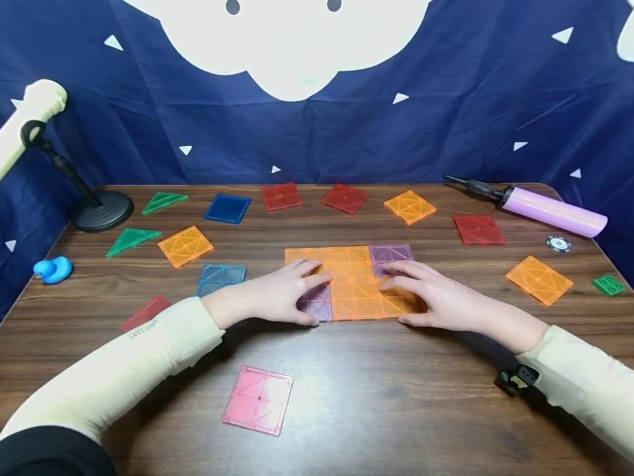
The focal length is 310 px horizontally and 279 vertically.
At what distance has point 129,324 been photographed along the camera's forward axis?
0.47 m

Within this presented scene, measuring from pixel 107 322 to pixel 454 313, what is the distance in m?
0.50

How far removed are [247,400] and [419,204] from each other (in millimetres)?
493

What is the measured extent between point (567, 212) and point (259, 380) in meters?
0.62

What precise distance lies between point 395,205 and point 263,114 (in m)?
0.32

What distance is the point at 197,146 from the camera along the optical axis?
0.59 metres

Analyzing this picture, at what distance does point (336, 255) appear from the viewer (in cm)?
55.5

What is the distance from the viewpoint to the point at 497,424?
0.40 m

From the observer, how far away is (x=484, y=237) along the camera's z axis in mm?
593

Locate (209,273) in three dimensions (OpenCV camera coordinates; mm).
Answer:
(-185, 68, 527)

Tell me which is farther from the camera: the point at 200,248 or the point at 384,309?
the point at 200,248

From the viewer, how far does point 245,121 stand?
542mm

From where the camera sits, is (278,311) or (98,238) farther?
(98,238)

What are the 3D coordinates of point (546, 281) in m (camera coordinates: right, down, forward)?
(0.377, 0.079, 0.525)

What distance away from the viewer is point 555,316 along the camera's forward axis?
495 mm

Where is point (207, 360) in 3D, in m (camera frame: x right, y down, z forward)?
(-0.158, 0.196, 0.443)

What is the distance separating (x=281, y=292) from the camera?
1.368ft

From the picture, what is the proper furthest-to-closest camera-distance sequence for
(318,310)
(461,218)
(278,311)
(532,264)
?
(461,218) → (532,264) → (318,310) → (278,311)

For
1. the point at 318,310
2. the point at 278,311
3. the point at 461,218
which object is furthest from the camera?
the point at 461,218

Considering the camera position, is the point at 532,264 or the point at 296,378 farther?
the point at 532,264

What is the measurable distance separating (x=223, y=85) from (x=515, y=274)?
590 mm

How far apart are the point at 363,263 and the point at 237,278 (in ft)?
0.72

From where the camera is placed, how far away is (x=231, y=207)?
63.1cm
